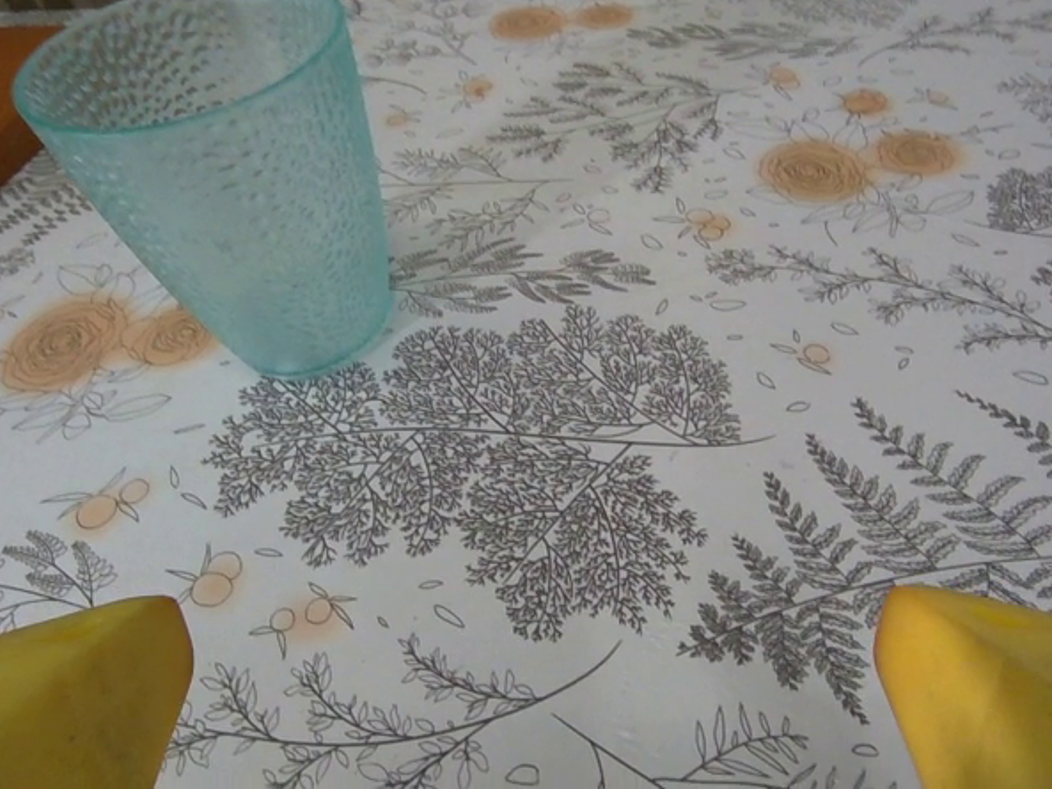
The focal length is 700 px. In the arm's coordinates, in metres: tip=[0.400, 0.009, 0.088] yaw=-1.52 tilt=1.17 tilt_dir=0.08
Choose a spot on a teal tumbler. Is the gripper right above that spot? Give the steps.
Teal tumbler: pixel (261, 137)
Going straight down, the gripper lands at: (561, 756)
Gap right in the image ≈ -0.054 m
Gap up in the image ≈ 0.099 m
Image right, in the arm's axes = (cos(yaw), sin(yaw)) = (cos(-1.52), sin(-1.52)) = (0.051, -0.999)
Image up, in the arm's axes = (-sin(yaw), cos(yaw)) = (0.999, 0.051)
Move = gap right × image right + gap up × image up = -0.054 × (0.051, -0.999) + 0.099 × (0.999, 0.051) = (0.096, 0.059) m
Goal = tip + move = (0.400, 0.009) + (0.096, 0.059) = (0.496, 0.068) m
Distance to move = √(0.096² + 0.059²) = 0.113 m
Lined up (within 0.02 m)? 0.113 ≥ 0.02, so no
